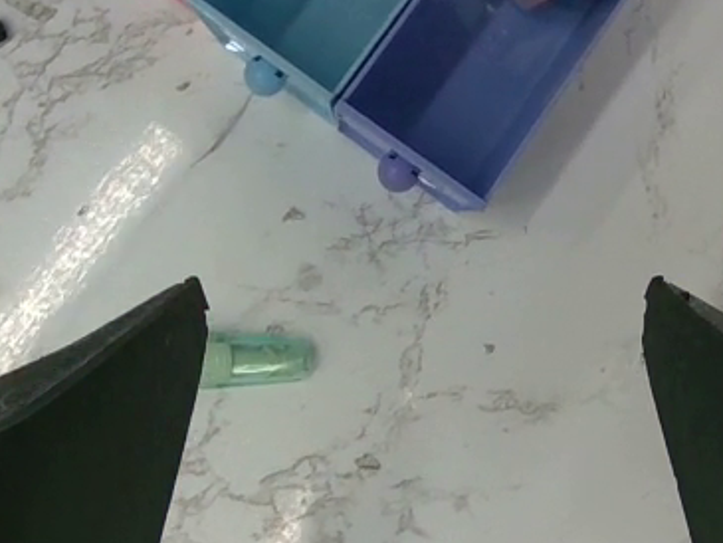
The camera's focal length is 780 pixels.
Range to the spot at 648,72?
384 mm
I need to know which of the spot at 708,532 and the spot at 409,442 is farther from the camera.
the spot at 409,442
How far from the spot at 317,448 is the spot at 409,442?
45 mm
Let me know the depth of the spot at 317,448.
394 mm
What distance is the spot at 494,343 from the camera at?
390 mm
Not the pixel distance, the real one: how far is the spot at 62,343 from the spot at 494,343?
212 mm
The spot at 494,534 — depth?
394 mm
